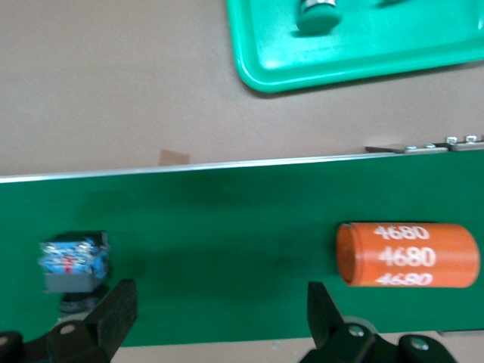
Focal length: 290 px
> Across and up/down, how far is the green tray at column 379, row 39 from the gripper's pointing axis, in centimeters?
Right by 14 cm and up by 18 cm
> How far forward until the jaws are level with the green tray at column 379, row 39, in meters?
0.12 m
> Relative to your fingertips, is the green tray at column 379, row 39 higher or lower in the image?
Higher
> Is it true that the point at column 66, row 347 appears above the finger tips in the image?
No
